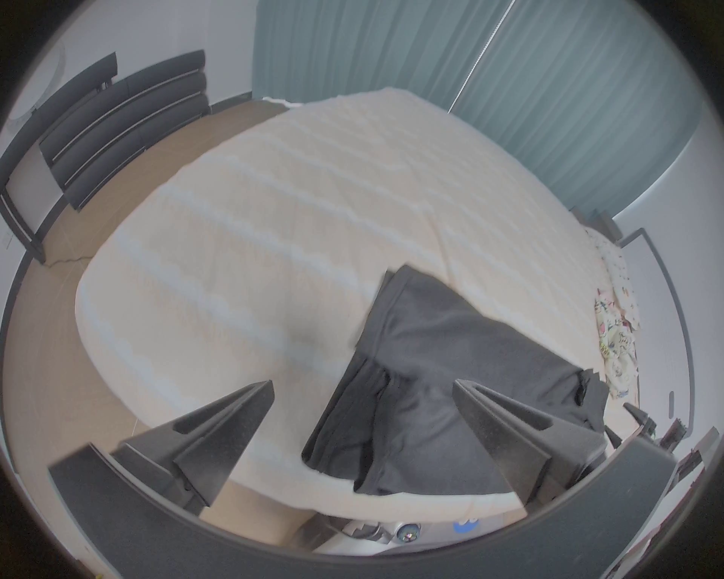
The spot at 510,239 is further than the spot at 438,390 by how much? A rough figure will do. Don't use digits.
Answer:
fifteen centimetres
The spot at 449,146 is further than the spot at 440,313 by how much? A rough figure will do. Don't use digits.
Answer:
twenty-five centimetres
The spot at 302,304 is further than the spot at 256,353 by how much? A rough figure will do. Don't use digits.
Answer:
three centimetres
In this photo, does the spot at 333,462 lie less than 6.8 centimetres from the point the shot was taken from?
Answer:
nope
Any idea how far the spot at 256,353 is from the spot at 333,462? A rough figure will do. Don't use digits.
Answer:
ten centimetres
